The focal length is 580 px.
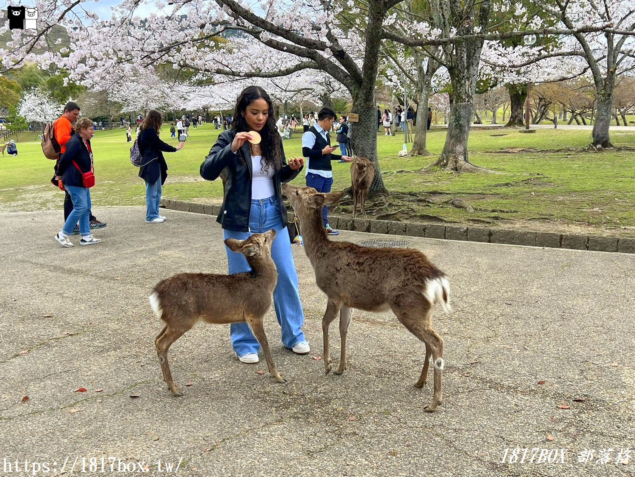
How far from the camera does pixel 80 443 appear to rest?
3.41 metres

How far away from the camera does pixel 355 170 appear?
10.3m

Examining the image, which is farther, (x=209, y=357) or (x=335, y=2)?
(x=335, y=2)

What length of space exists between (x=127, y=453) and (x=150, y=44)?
1162 centimetres

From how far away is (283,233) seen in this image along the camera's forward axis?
4.74 m

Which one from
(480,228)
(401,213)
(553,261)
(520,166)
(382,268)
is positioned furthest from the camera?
(520,166)

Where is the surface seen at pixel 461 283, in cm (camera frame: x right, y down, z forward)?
(163, 51, 658)

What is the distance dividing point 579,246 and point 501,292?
2475 mm

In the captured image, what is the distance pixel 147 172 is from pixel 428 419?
8.65 metres

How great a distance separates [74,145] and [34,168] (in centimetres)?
1764

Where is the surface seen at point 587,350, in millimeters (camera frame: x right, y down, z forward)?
(2125, 883, 4578)

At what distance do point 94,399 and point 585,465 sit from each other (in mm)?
3103

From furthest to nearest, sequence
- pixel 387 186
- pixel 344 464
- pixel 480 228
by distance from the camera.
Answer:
pixel 387 186, pixel 480 228, pixel 344 464

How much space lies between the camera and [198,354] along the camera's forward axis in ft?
15.8

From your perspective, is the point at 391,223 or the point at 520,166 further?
the point at 520,166

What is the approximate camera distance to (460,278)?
679 cm

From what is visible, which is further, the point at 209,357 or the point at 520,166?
the point at 520,166

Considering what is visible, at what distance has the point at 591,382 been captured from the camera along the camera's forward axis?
4043mm

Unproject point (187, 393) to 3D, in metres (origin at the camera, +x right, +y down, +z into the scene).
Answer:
(-0.92, 1.09, 4.09)

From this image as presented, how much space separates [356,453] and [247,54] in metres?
26.1

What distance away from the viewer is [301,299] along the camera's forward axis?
6207 millimetres

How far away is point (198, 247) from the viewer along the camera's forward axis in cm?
877

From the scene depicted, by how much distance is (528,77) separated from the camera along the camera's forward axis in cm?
3494
